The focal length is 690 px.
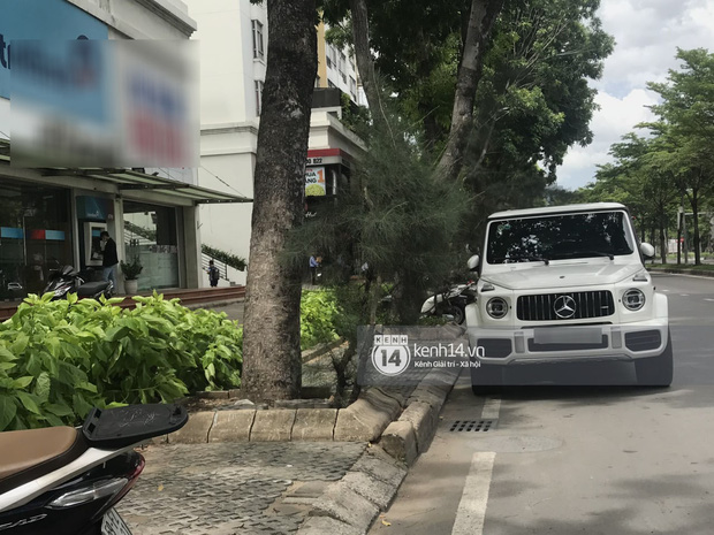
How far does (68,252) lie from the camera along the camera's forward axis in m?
17.6

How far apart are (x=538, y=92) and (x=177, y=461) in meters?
21.5

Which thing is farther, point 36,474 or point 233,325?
point 233,325

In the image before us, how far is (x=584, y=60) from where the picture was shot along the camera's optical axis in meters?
27.6

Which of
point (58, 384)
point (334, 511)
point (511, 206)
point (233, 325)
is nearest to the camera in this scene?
point (334, 511)

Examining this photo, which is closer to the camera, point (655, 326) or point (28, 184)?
point (655, 326)

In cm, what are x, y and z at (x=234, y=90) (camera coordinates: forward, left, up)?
(2956, 523, 757)

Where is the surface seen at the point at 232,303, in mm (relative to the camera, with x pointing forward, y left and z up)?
(20844, 3759, -1074)

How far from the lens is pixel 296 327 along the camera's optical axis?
19.4 feet

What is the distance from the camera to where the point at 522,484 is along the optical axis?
4270mm

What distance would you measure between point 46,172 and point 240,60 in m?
16.0

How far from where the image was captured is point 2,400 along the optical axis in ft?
13.7

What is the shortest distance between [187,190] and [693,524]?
63.9ft

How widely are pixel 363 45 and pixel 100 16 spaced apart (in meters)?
9.62

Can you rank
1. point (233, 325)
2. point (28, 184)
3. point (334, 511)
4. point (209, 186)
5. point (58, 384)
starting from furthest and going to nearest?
1. point (209, 186)
2. point (28, 184)
3. point (233, 325)
4. point (58, 384)
5. point (334, 511)

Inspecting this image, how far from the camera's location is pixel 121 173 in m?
16.4

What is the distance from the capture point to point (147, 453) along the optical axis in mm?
4910

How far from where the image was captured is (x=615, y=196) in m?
49.2

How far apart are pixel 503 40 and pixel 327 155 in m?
13.0

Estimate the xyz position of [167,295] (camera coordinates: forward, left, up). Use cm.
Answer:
(1925, 526, -77)

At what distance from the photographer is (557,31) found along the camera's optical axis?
2380cm

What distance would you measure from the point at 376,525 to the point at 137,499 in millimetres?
1333
